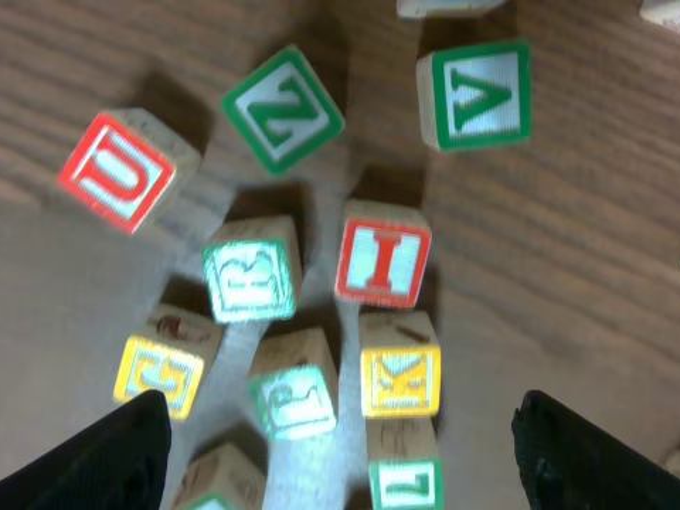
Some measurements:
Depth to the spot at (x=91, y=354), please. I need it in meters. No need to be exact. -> 0.21 meters
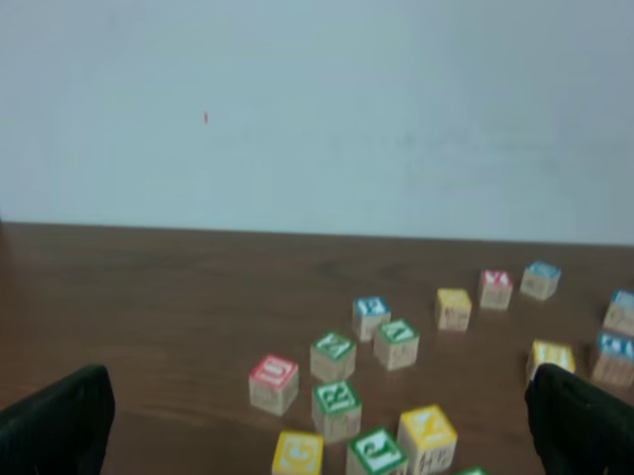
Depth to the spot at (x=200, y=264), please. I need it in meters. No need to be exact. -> 0.56 meters
